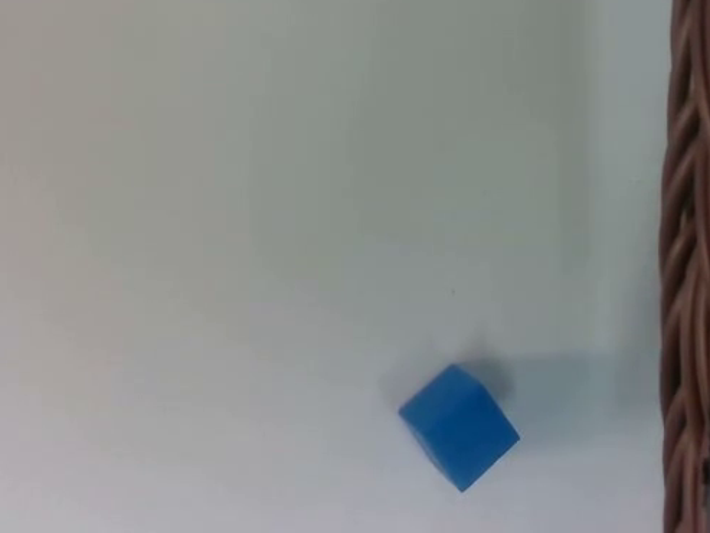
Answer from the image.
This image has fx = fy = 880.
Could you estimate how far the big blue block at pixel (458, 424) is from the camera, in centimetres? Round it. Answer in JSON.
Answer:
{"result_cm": 33}
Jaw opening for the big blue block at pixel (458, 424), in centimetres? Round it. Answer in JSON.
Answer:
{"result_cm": 4}
